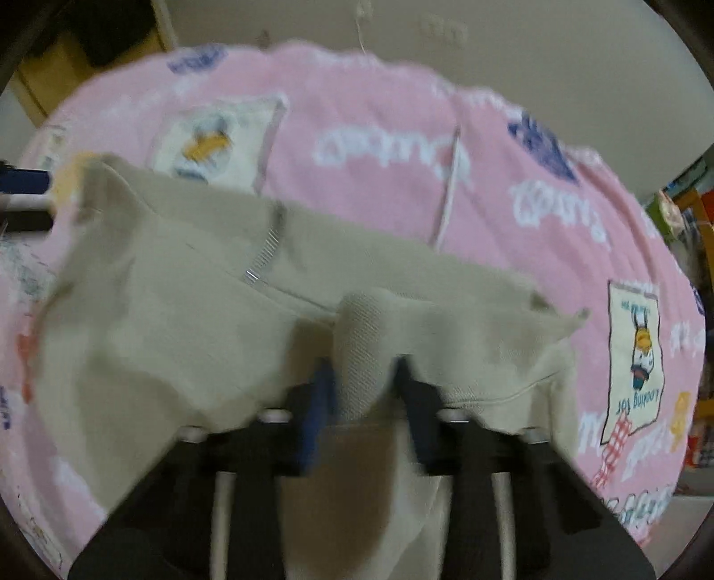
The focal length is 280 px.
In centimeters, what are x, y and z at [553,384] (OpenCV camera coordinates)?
(13.9, 6.3, 14.9)

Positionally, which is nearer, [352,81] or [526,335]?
[526,335]

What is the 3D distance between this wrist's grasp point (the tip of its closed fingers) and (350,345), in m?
0.025

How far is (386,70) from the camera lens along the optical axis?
8.79 inches

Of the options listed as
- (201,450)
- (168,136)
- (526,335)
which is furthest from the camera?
(168,136)

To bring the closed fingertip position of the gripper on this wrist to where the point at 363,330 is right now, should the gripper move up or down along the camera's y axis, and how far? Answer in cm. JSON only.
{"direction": "up", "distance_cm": 2.2}

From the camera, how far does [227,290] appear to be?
148 millimetres

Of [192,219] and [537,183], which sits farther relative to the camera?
[537,183]

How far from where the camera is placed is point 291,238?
15.8 centimetres

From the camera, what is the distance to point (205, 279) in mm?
147

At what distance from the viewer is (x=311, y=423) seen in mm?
72

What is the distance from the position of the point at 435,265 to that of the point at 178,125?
0.282 m

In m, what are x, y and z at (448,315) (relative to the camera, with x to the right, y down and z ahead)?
(0.049, 0.011, 0.140)

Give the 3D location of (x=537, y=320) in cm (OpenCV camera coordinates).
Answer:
(11.4, 1.6, 14.5)

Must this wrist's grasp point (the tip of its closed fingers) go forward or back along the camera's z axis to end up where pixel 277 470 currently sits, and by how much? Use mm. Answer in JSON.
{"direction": "back", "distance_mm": 73}

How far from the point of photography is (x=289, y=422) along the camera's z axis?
70 millimetres

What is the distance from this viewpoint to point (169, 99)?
203 mm

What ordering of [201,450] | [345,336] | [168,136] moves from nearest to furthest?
[201,450] < [345,336] < [168,136]

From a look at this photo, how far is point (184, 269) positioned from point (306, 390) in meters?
0.119

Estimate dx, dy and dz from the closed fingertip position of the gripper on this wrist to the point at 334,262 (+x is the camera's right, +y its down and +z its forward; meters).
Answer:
(-0.015, -0.056, 0.029)

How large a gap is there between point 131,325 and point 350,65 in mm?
319

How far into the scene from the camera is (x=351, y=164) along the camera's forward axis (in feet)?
0.647

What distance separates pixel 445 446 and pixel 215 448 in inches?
2.55

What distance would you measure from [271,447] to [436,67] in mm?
379

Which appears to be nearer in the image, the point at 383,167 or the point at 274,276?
the point at 274,276

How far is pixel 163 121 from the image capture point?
19.4 centimetres

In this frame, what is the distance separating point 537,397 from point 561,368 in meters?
0.027
